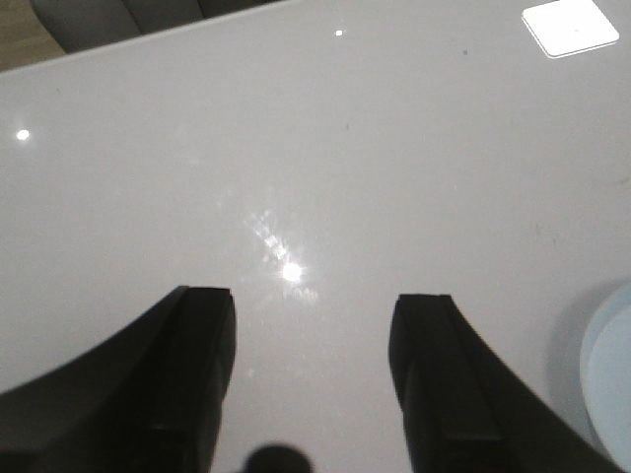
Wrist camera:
Q: Is the surface at x=236, y=37 out past 100 centimeters from the camera? True or false?
A: False
Q: how much farther is the surface at x=162, y=134 compared to the surface at x=40, y=385
Reply in plain English.
A: From the camera, the surface at x=162, y=134 is more distant than the surface at x=40, y=385 by 47.0 centimeters.
Q: is the surface at x=470, y=307 further away than 75 centimeters from cam
True or false?
A: False
Q: Distance, the surface at x=236, y=37 to the surface at x=347, y=33? Reply in plain English.
A: Between the surface at x=236, y=37 and the surface at x=347, y=33, the distance is 14.3 centimeters.
Q: Judging by depth only, is the surface at x=347, y=33 nearer to the viewer than the surface at x=327, y=263? True or false?
A: False
Q: The surface at x=547, y=303 is how far from the camera? Reply in plain English.
A: Measured from the camera, the surface at x=547, y=303 is 37.8 centimeters away.
Q: From the surface at x=162, y=134, how far is the surface at x=327, y=263? Reply in plain English.
A: The surface at x=327, y=263 lies at a distance from the surface at x=162, y=134 of about 25.5 centimeters.
